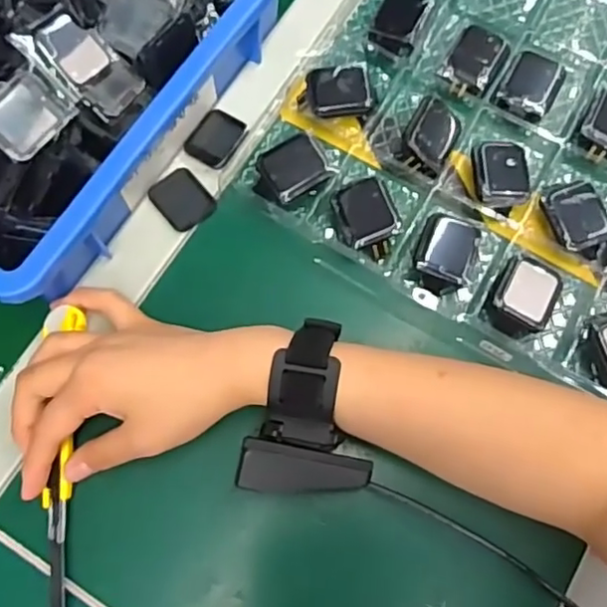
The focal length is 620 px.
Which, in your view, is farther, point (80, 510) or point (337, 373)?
point (80, 510)

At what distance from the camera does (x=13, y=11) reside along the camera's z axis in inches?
13.33

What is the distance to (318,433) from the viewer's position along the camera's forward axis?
33.3cm

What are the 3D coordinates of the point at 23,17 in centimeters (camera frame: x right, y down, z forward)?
(-15.3, -15.6, 34.1)

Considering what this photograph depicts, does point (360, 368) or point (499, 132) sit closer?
point (360, 368)

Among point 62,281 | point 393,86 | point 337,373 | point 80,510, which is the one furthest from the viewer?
point 393,86

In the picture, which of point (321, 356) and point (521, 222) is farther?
point (521, 222)

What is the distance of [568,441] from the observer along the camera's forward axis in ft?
1.018

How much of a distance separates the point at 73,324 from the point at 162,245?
76mm

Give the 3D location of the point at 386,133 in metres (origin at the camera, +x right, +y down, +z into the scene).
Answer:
(0.057, -0.117, 0.430)

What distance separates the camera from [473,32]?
42.8 cm

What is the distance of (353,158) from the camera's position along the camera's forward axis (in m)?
0.414

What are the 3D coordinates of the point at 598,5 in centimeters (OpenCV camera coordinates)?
(21.6, -21.8, 45.5)

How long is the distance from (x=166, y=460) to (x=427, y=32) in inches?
13.11

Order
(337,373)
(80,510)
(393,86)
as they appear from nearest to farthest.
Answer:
(337,373) < (80,510) < (393,86)

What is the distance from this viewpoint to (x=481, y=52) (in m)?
0.421

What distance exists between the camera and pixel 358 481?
33.7 centimetres

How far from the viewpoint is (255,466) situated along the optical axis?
1.089 feet

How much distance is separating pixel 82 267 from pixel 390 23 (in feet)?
0.869

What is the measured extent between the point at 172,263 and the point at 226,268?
3.5cm

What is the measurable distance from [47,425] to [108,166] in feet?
0.470

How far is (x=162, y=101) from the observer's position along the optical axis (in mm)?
358

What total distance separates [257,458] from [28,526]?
0.457ft
